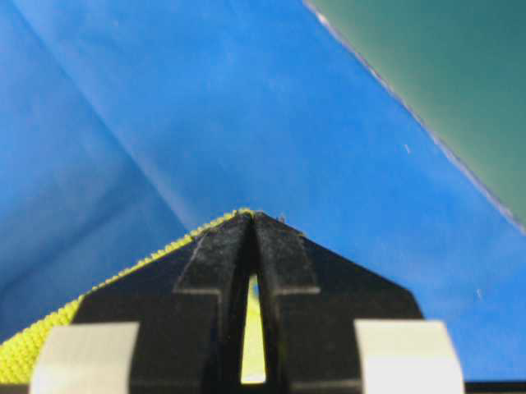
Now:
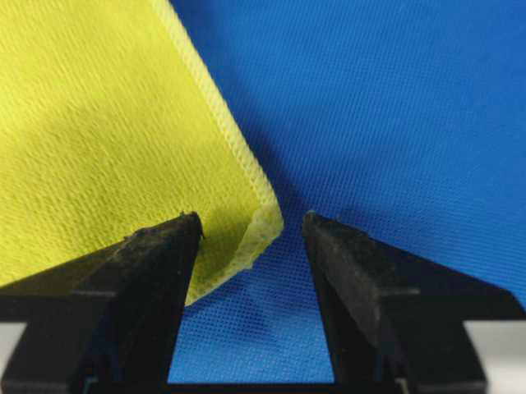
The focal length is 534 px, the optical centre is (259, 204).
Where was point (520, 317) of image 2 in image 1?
on the gripper
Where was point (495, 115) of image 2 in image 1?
[316, 137]
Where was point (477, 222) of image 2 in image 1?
[314, 198]
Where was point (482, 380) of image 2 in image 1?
on the gripper
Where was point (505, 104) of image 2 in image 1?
[321, 130]
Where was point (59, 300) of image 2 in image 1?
on the gripper
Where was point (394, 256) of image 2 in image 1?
on the gripper
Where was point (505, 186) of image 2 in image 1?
[328, 176]
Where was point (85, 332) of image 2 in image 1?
on the gripper
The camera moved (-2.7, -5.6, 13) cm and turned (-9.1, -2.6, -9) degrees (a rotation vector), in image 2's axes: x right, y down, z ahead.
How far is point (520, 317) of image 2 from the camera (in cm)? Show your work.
Match in image 1: it moves with the camera, so can't triangulate
Depth ~ 7.9 cm
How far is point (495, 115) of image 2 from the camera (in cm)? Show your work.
Match in image 1: (316, 137)
Lens distortion: small
With the camera's turn undone = (316, 137) rotated by (9.1, 2.6, 9) degrees = (360, 60)
Disparity in x = 360 - 495 = -135 px
Pixels from centre = 360 - 259 = 101 px
Depth = (focal length * move right - pixels from centre * move ahead) / disparity = (534 * (-2.7) - 101 * 13) / (-135) = (-1441.8 - 1313) / (-135) = -2754.8 / (-135) = 20.4 cm
